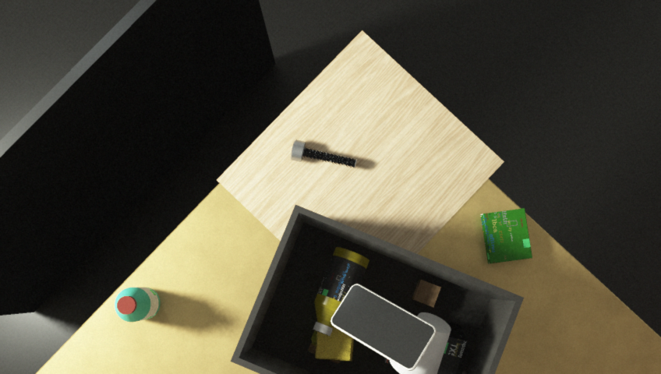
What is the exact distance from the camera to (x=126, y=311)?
144.1cm

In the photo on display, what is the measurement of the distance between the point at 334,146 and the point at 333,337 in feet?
1.153

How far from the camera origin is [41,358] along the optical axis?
2.444 m

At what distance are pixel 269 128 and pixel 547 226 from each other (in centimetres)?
114.7

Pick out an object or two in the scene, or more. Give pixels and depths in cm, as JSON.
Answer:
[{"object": "block", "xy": [425, 293], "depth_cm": 153.9}]

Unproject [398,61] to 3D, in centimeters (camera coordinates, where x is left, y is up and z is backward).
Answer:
(-19.5, 35.8, -253.2)

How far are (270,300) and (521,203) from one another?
1152 mm

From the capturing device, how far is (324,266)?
1.582 metres

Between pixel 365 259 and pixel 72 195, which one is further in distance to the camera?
pixel 72 195

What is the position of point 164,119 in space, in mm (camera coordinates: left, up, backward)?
(389, 158, -2068)

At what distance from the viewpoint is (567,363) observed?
5.138 ft

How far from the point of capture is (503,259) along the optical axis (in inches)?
61.29

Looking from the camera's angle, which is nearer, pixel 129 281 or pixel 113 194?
pixel 129 281

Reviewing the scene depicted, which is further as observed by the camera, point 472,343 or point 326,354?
point 472,343

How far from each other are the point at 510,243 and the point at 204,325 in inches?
22.11

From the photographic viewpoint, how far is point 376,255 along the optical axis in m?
1.584

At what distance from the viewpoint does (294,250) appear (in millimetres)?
1585

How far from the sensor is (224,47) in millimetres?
2022
